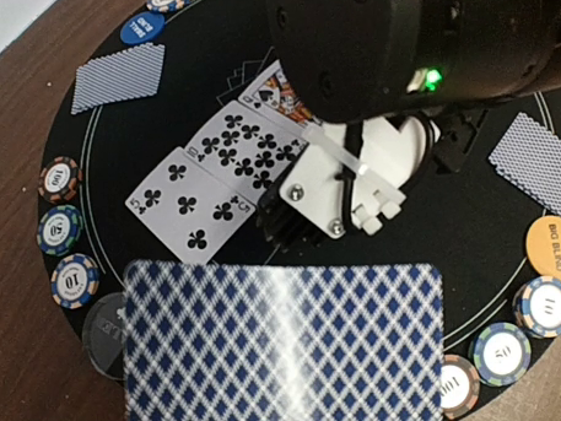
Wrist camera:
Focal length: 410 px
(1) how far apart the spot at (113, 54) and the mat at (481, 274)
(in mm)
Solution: roughly 377 millimetres
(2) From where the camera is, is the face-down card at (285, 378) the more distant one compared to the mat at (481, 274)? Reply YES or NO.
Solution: NO
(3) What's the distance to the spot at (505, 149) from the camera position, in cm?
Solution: 27.9 centimetres or so.
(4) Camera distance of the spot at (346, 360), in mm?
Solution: It's about 68 millimetres away.
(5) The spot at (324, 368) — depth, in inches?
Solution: The depth is 2.7 inches.
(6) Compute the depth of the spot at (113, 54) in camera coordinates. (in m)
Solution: I'd say 0.368 metres.
